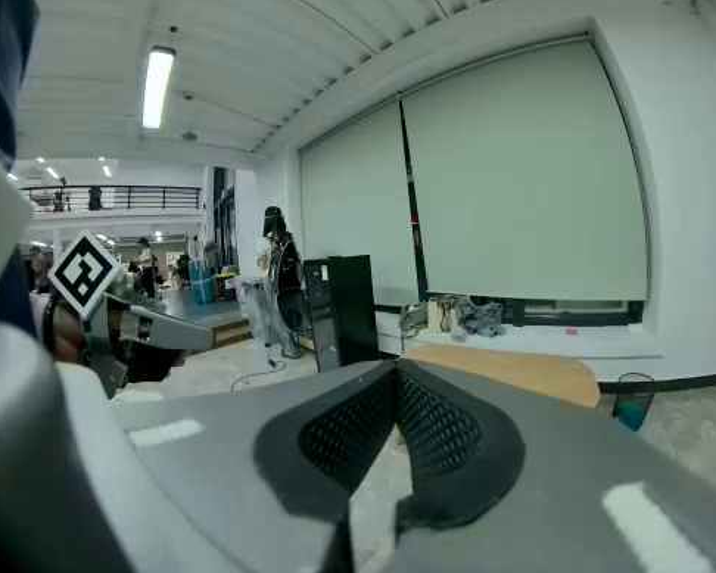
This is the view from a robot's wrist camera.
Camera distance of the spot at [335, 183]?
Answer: 251.6 cm
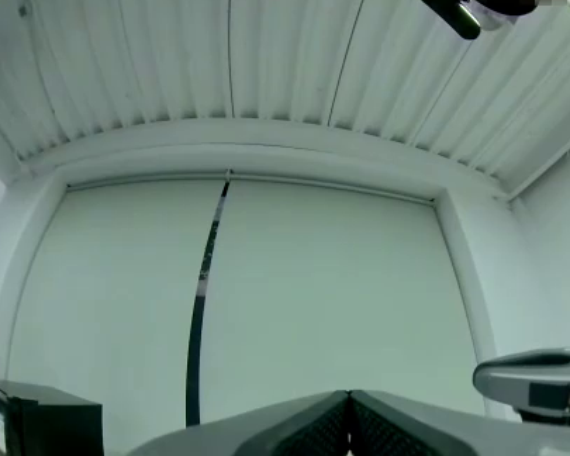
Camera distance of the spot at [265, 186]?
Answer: 170.5 cm
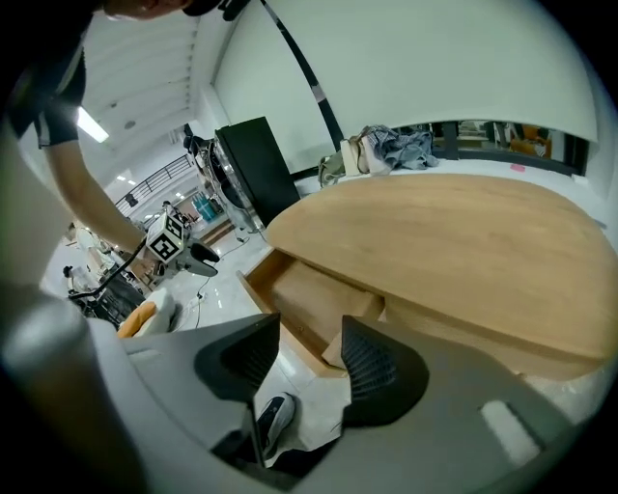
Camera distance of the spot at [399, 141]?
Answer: 63.5 cm
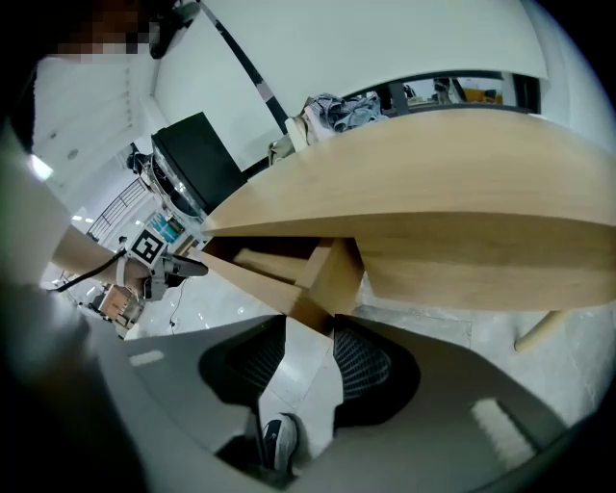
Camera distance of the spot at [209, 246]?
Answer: 26.4 cm
